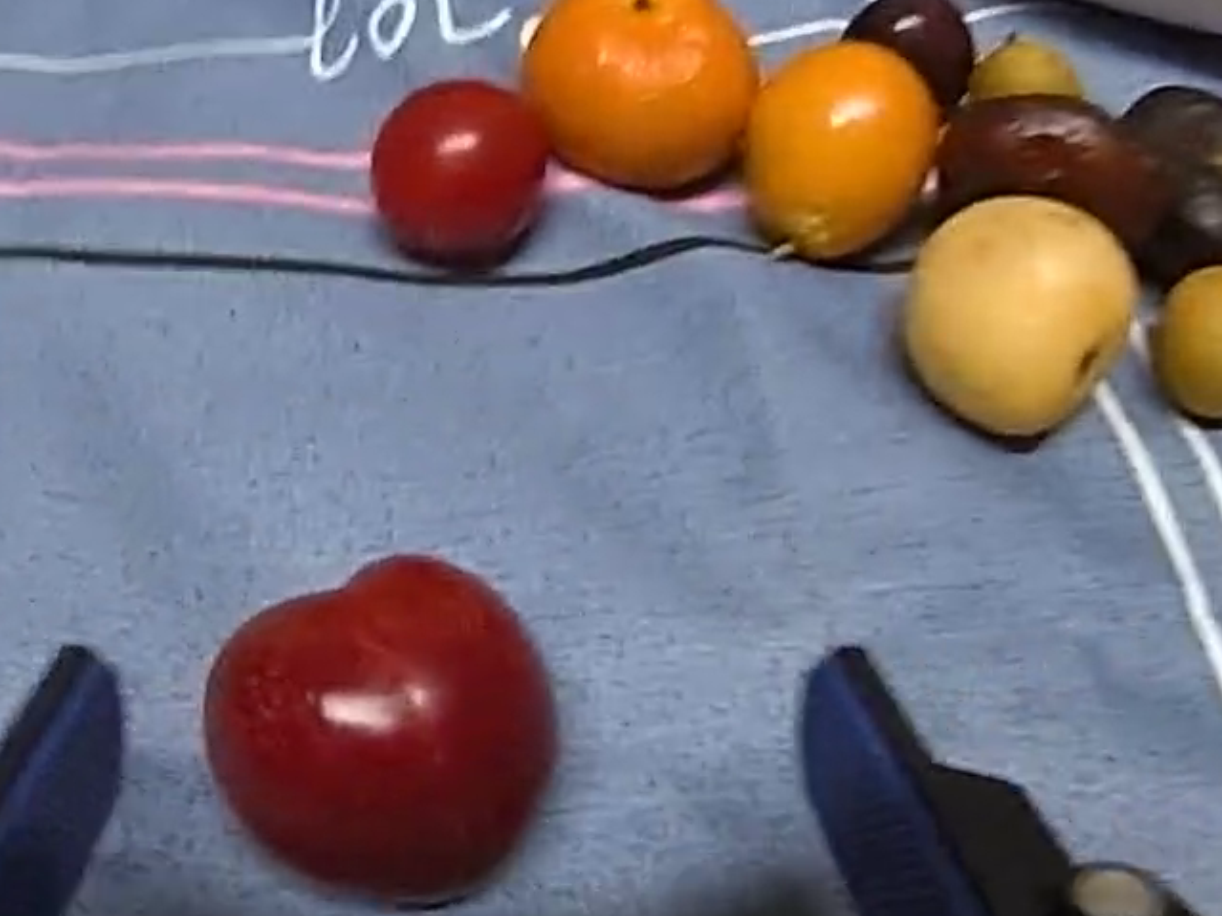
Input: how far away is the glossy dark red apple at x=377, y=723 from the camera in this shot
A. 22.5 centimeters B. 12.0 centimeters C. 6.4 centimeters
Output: B
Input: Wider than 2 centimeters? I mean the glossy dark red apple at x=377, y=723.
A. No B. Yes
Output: B
